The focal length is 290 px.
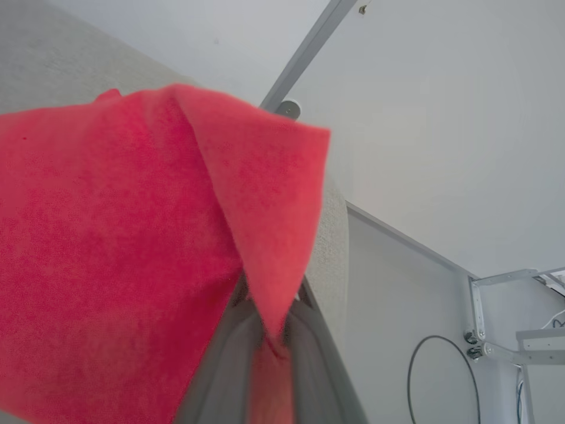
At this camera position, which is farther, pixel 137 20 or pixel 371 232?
pixel 371 232

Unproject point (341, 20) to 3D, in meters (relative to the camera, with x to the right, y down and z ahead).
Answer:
(0.091, -0.293, 0.444)

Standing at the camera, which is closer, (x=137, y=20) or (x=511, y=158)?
(x=137, y=20)

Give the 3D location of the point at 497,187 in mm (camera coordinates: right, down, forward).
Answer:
(519, -59, 716)

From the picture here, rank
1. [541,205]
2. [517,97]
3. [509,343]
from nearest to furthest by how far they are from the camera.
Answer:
[517,97] < [541,205] < [509,343]

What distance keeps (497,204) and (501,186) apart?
0.076 metres

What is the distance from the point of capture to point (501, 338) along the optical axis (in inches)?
38.65

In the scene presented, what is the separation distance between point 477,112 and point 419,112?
0.341 ft

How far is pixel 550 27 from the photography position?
43.0cm

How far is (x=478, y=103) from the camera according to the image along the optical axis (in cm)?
54.6

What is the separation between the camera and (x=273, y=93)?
19.94 inches

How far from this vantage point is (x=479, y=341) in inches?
35.56

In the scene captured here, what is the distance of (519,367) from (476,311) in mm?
246

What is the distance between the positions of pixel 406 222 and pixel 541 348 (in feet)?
1.897

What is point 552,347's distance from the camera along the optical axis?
87.1 cm

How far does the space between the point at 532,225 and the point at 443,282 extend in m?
0.297

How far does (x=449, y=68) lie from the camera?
19.68 inches

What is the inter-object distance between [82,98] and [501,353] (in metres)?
1.225

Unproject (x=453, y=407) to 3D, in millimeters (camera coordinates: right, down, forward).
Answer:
(461, 528, 786)

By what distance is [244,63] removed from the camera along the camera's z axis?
44.1cm

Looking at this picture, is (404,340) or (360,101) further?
(404,340)

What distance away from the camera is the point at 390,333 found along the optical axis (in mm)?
780

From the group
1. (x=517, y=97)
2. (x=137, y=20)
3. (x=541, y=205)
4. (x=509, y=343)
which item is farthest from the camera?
(x=509, y=343)
